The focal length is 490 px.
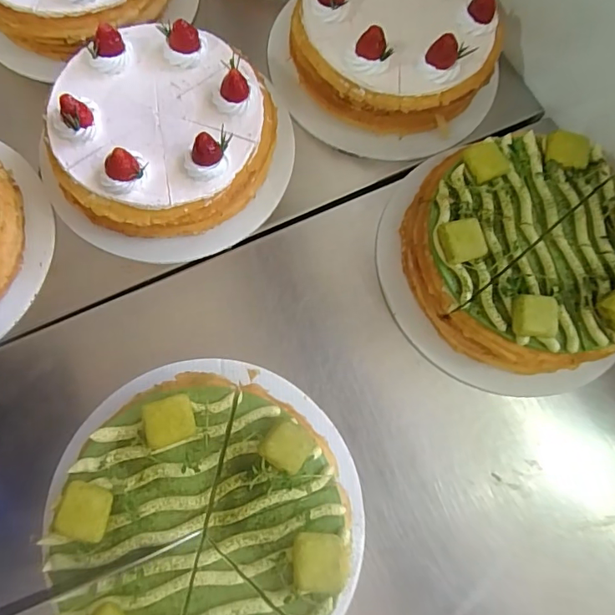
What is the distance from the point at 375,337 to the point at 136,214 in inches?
8.15

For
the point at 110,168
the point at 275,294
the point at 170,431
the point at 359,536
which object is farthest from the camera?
the point at 275,294

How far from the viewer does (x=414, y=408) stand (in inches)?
15.24

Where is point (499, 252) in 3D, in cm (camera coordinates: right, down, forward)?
(13.3, -4.0, 35.5)

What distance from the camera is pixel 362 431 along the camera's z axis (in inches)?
14.94

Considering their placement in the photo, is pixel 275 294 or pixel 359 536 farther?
pixel 275 294

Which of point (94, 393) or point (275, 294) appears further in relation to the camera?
point (275, 294)

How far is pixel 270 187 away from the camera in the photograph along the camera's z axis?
1.310 ft

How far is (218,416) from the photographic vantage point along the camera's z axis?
31.0 cm

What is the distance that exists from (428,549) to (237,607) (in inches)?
5.79

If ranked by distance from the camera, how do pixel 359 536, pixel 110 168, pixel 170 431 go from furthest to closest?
pixel 359 536 → pixel 110 168 → pixel 170 431

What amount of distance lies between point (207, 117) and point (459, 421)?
30.1cm

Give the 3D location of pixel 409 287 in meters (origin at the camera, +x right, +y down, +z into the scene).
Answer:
(0.081, -0.018, 0.402)

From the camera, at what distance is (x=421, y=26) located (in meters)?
0.403

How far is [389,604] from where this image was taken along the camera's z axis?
1.167 feet

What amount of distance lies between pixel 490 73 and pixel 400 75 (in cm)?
8.0

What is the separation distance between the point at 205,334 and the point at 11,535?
189mm

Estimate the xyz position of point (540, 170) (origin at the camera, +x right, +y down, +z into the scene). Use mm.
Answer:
(174, -105, 378)

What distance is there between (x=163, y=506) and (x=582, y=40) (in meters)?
0.487

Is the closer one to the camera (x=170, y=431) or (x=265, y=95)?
(x=170, y=431)

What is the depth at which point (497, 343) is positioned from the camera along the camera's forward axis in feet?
1.157

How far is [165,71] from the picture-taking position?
0.361 metres

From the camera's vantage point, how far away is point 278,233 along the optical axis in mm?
401
